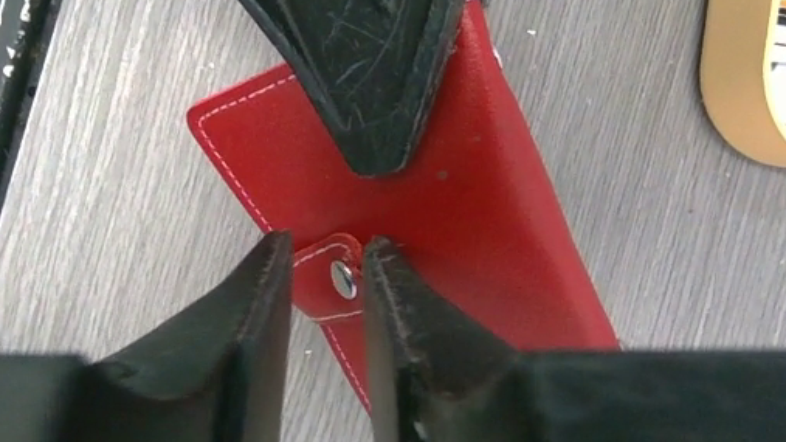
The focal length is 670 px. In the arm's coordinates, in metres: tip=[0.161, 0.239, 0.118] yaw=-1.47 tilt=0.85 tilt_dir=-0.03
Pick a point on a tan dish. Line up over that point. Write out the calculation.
Tan dish: pixel (743, 53)
Where the gripper would land: (320, 247)
Error right in the image ≈ 0.161 m
Error up in the image ≈ 0.056 m
Image right, in the arm's axes = (cos(yaw), sin(yaw)) = (cos(-1.47), sin(-1.47)) = (0.101, -0.995)
Image up, in the arm's axes = (-sin(yaw), cos(yaw)) = (0.995, 0.101)
Move = error right · image right + error up · image up = 0.161 · (0.101, -0.995) + 0.056 · (0.995, 0.101) = (0.072, -0.155) m
Goal = tip + move = (0.161, 0.239) + (0.072, -0.155) = (0.233, 0.084) m
Length of the move = √(0.072² + (-0.155)²) = 0.171 m
Lined up to begin with (within 0.02 m)? 0.171 ≥ 0.02, so no
